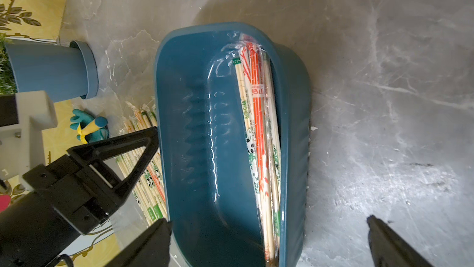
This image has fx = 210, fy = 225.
Input: how far left-right is the dark teal plastic tray @ (206, 170) relative to the hand
Output: 74 millimeters left
Input: How far is the dark teal plastic tray @ (206, 170) beyond where the jaws currently end, along the gripper axis?
Output: 148 millimeters
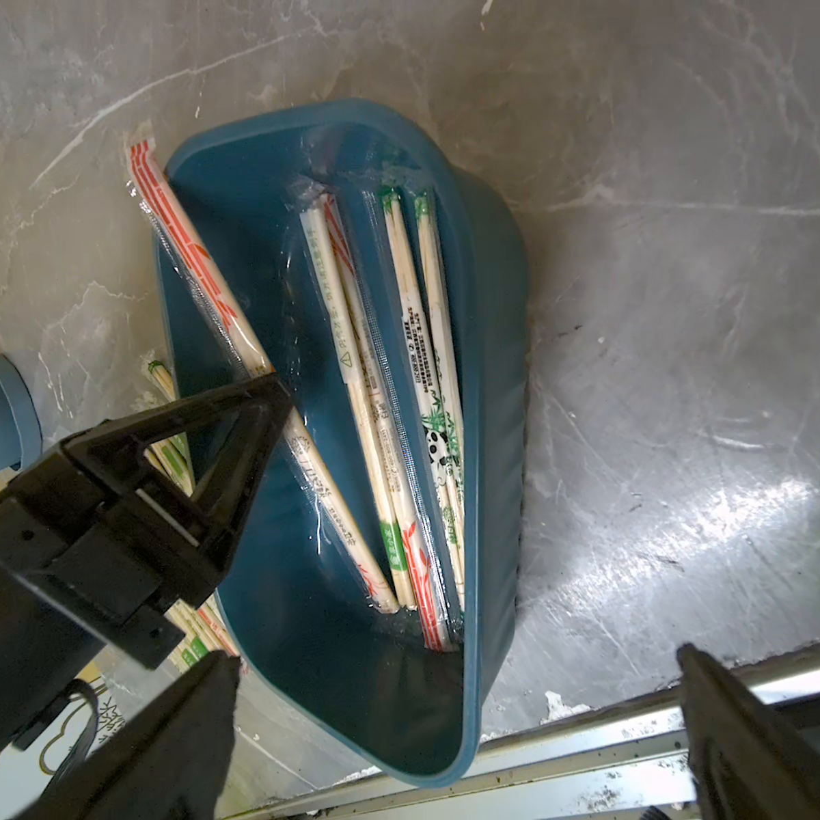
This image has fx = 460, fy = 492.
Input: how far left-right is the dark teal plastic tray @ (394, 695) relative to the hand
Output: 25 millimeters left
Input: How far is the dark teal plastic tray @ (394, 695) beyond where the jaws currently end, along the gripper axis?
Output: 88 millimeters
